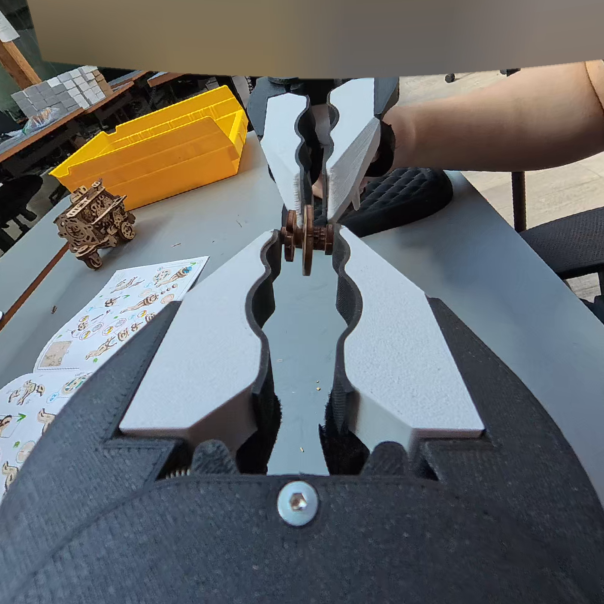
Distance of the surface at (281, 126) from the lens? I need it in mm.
The surface at (281, 126) sits about 181 mm away.
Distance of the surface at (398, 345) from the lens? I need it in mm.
The surface at (398, 345) sits about 82 mm away.
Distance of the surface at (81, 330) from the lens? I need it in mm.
The surface at (81, 330) sits about 370 mm away.
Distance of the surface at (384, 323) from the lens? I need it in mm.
The surface at (384, 323) sits about 88 mm away.
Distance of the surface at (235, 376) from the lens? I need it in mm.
The surface at (235, 376) sits about 76 mm away.
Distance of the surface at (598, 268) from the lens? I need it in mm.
The surface at (598, 268) sits about 372 mm away.
